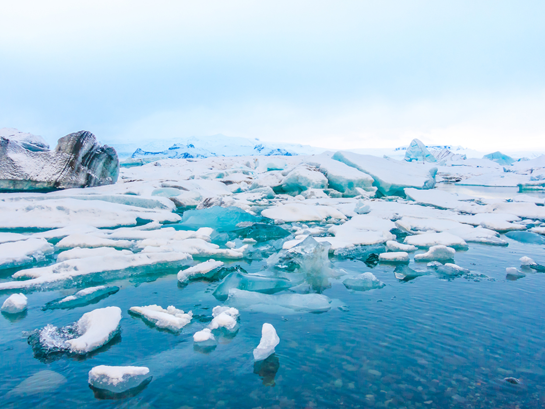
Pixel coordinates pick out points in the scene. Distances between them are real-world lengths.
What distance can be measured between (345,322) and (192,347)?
0.94 m

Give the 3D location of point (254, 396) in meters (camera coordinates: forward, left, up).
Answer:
(1.40, 0.07, -0.82)

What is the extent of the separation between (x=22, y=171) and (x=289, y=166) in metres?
10.3

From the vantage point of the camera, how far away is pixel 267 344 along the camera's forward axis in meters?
1.68

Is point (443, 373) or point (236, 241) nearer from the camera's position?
point (443, 373)

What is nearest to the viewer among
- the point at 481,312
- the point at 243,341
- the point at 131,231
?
the point at 243,341

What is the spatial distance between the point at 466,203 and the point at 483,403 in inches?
278

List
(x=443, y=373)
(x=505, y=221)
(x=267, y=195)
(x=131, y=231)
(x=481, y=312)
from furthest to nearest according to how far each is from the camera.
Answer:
(x=267, y=195), (x=505, y=221), (x=131, y=231), (x=481, y=312), (x=443, y=373)

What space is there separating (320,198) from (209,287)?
6.24 metres

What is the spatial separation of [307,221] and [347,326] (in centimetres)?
373

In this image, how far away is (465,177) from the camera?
19943 millimetres

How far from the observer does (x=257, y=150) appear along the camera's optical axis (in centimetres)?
5239

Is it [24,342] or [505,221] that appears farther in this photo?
[505,221]

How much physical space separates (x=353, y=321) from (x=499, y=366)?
0.76 m

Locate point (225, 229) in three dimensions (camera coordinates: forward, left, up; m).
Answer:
(5.07, 0.74, -0.39)

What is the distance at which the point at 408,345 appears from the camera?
1787 mm

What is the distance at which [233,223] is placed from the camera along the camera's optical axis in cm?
515

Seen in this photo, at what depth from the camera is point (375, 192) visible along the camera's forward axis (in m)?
9.97

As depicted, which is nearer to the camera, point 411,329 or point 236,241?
point 411,329

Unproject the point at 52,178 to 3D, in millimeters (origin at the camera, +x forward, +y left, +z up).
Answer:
(7071, 4785, 567)

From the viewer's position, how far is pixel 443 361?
64.7 inches

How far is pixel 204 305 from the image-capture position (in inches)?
90.6

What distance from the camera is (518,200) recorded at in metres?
7.57
